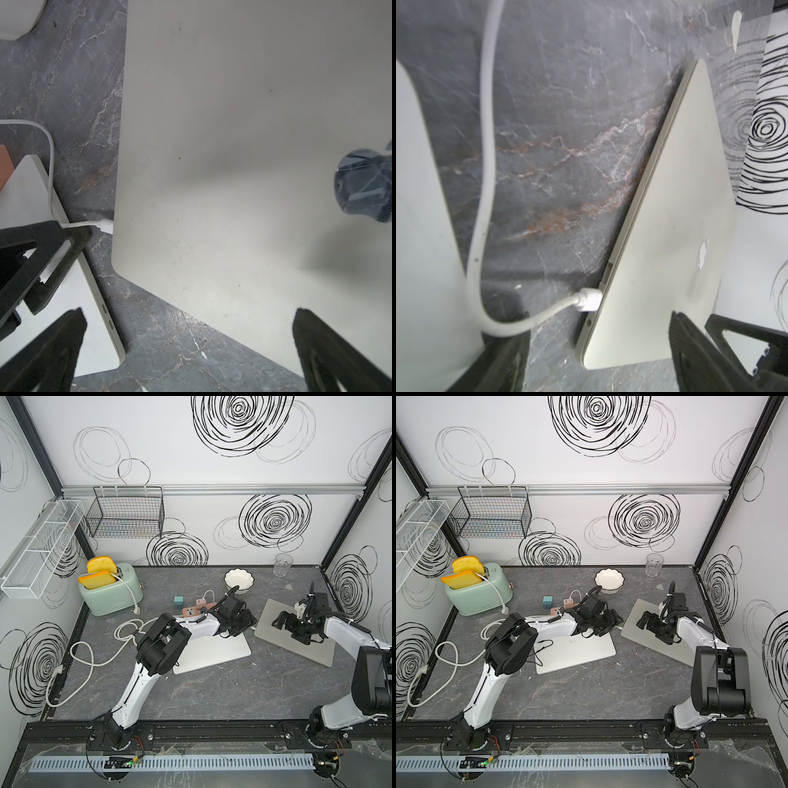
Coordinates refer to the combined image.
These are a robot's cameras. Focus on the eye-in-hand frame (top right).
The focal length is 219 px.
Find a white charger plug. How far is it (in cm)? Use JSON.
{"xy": [588, 298], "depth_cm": 11.5}
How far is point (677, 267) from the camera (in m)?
0.197
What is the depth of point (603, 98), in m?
0.113
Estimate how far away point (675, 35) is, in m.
0.154
